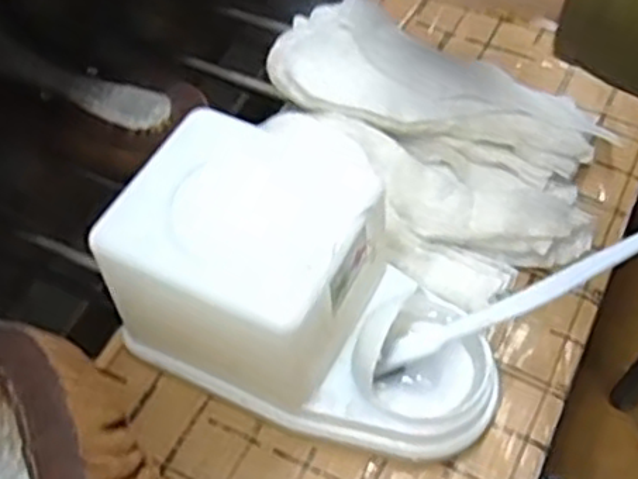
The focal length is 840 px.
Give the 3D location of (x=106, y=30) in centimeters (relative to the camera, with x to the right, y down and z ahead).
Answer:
(-17.3, -17.0, 69.1)

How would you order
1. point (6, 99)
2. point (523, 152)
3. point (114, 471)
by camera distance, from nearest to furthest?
point (114, 471), point (523, 152), point (6, 99)

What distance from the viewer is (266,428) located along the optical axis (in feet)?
1.41

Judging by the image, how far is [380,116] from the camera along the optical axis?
1.612 ft

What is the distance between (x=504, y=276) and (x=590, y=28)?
0.14 metres

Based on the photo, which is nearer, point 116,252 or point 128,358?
point 116,252

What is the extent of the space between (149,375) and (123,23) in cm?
35.4

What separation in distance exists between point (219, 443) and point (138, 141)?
8.62 inches

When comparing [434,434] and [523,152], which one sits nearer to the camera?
[434,434]

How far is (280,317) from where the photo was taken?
1.159 feet

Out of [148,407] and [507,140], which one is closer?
[148,407]

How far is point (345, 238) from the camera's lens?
37.5 cm

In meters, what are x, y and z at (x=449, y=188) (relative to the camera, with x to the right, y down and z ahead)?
(0.072, -0.028, 0.460)

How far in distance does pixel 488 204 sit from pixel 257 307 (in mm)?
166

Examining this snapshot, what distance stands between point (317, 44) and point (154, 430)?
0.797ft

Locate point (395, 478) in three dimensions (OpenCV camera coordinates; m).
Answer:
(0.038, 0.118, 0.412)

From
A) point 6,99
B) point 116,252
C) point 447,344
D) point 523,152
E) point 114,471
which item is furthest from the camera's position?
point 6,99

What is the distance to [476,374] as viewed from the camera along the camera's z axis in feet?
1.36

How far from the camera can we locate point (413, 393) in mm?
413

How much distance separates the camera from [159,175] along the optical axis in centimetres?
39.8

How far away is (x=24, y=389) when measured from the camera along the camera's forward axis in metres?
0.31

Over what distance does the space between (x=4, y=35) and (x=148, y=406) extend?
300 mm

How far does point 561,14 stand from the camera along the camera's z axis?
42.5cm
